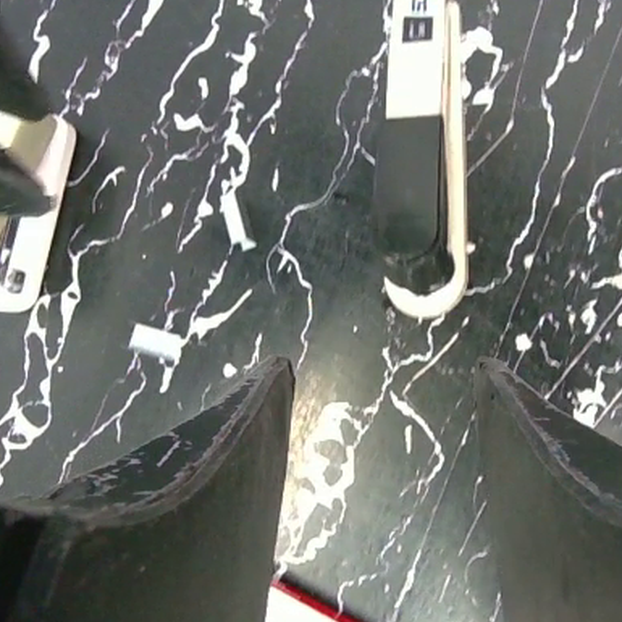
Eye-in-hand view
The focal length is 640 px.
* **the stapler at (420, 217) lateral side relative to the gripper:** right
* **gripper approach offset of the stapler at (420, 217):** 9.1 cm
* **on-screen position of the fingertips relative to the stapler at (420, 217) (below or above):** below
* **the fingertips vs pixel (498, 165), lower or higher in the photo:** lower
